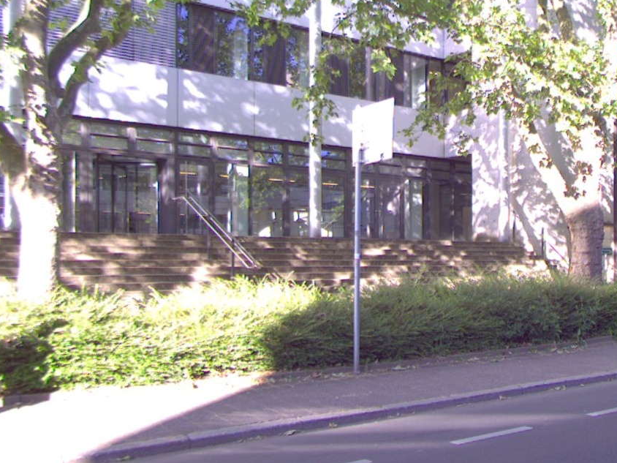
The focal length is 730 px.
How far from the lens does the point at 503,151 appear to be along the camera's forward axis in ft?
79.2

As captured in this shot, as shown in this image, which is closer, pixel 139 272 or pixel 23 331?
pixel 23 331

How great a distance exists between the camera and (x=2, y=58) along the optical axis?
7726mm

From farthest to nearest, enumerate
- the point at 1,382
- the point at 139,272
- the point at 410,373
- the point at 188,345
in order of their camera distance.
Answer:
the point at 139,272, the point at 410,373, the point at 188,345, the point at 1,382

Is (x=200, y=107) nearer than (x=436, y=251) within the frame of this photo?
No

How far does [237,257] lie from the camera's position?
679 inches

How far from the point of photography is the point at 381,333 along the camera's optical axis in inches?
409

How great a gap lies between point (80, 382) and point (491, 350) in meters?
6.17

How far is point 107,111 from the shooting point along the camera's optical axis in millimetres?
21488

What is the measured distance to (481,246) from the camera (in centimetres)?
2274

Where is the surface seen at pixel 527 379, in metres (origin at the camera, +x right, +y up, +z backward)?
(2.87, -1.86, -9.17)

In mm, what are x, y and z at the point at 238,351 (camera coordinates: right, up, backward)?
(-846, -1438, -9206)

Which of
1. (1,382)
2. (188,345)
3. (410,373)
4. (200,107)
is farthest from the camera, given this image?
(200,107)

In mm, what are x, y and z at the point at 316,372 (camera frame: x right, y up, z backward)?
(124, -1795, -9607)

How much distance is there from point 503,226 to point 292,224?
27.9ft

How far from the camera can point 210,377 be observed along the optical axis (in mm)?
9012

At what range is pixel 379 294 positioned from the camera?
38.6 ft

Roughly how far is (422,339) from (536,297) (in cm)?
271

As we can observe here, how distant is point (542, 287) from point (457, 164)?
77.3ft

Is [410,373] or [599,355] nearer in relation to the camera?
[410,373]

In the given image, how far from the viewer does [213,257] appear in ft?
56.3

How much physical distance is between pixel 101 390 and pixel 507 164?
1867cm

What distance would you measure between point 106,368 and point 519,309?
6659 mm
